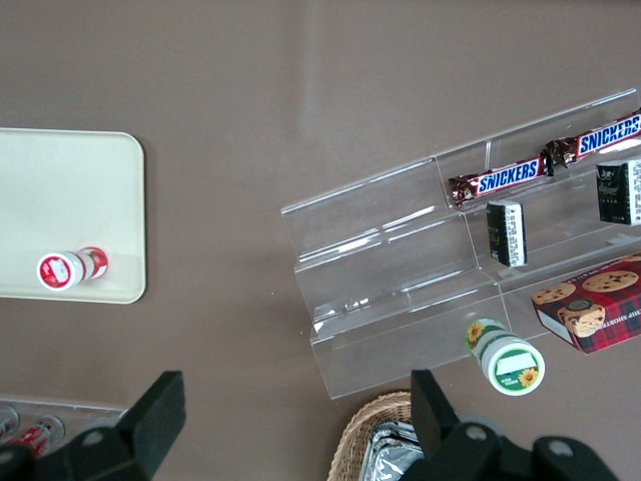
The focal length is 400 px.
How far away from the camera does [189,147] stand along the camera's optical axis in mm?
582

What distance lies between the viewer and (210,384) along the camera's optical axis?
25.01 inches

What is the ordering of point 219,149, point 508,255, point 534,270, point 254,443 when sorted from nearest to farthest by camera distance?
1. point 508,255
2. point 534,270
3. point 219,149
4. point 254,443

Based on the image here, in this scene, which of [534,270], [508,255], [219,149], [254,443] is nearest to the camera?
[508,255]

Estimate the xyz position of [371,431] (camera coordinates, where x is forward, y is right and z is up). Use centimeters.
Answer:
(60.8, 6.8, -29.5)

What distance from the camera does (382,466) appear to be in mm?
563

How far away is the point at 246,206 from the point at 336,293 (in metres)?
0.185

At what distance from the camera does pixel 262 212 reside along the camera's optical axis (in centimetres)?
58.9

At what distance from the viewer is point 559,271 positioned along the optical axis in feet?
1.742

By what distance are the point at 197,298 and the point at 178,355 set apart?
0.100 m

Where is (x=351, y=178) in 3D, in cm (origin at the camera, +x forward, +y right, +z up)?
(57.4, 3.5, 8.5)

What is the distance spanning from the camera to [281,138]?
22.55 inches

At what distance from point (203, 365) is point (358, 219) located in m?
0.334

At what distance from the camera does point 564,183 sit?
0.556 meters

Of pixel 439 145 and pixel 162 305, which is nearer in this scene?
pixel 439 145

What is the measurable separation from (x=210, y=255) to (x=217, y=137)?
0.572 ft

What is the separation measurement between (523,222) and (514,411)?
1.110 feet

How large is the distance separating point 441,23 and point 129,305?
61.3 cm

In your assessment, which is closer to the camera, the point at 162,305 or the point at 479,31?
the point at 479,31

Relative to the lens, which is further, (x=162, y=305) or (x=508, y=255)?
(x=162, y=305)

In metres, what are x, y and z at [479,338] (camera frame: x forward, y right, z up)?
(0.386, 0.148, -0.097)

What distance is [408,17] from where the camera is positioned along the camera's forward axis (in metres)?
0.542

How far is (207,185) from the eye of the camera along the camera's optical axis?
58.9 cm
